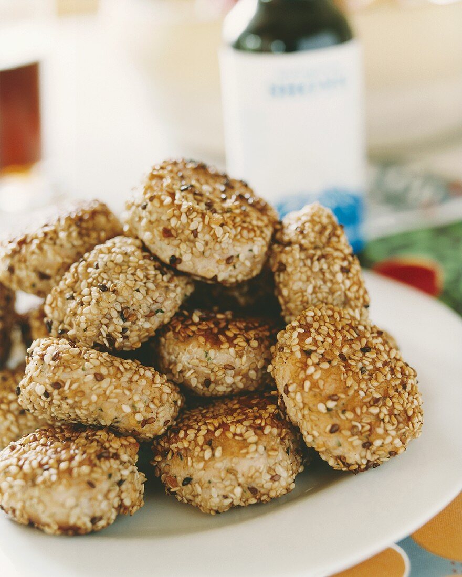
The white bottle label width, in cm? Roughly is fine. 7 cm
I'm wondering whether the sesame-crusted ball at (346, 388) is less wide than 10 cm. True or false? true
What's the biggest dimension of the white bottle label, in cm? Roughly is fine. 9 cm
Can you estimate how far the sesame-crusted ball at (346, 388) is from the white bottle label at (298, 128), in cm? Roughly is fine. 17 cm
